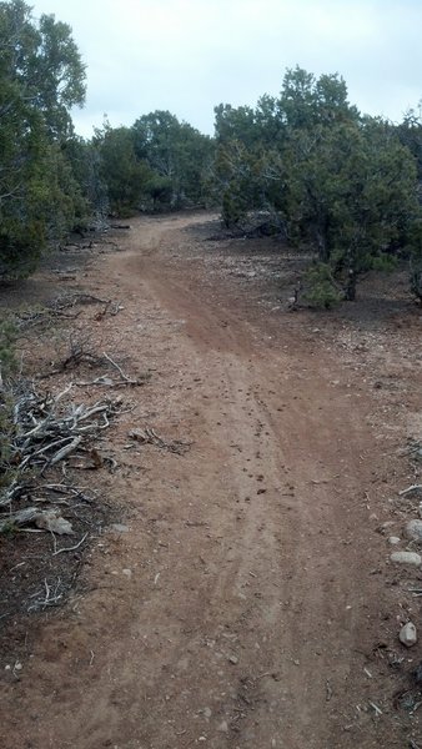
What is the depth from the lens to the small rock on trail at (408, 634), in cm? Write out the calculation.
Edges: (408, 621), (408, 648)
Real span across the line of sight ≈ 18.2 cm
Apparent span = 648 − 621 = 27 px
Focal length ≈ 650 px
Distance from the camera = focal length × real span / apparent span = 650 × 18.2 / 27 = 438.1 cm
